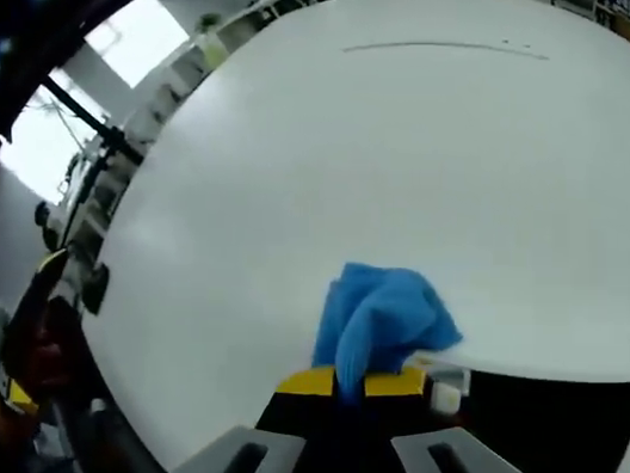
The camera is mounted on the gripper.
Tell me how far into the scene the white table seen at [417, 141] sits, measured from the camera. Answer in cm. About 17.8 cm
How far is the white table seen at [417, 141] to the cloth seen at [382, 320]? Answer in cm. About 14.7 cm
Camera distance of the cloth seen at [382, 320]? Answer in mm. About 97 mm
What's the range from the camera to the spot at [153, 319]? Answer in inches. About 8.7 in
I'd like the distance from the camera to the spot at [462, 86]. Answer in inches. About 7.4 in
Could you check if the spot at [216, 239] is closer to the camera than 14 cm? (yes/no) No
